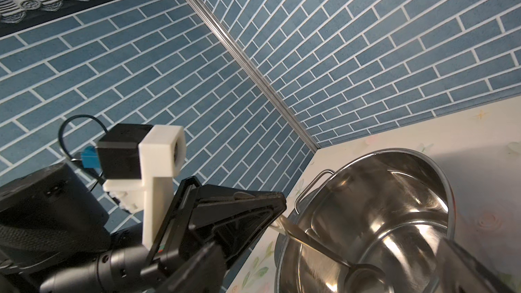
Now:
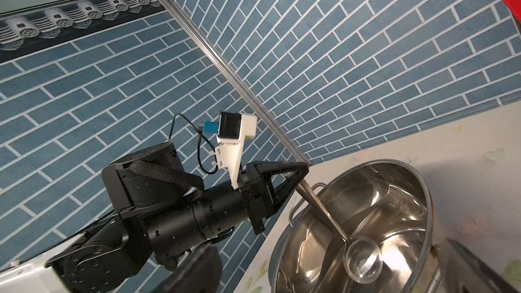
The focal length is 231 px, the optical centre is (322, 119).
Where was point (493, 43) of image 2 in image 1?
out of view
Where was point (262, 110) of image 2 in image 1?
[269, 91]
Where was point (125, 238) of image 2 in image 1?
moved
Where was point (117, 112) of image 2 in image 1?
[123, 89]
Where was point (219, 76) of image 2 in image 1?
[226, 54]
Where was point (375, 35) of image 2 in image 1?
[391, 11]
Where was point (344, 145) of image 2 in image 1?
[353, 129]
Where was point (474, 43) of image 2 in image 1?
[504, 21]
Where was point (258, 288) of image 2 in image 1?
[264, 268]
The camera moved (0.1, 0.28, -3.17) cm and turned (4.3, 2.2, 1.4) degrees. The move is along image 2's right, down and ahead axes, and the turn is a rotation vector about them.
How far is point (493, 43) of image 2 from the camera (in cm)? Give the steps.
Match in image 1: out of view, so can't triangulate
Estimated depth ~ 52.9 cm
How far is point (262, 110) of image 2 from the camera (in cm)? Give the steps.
Match in image 1: (269, 91)
Lens distortion: small
Without the rotation = (269, 91) rotated by (-4.3, -2.2, -1.4) degrees = (259, 110)
Disparity in x = 259 - 262 = -3 px, too small to triangulate
Estimated depth ~ 102.6 cm
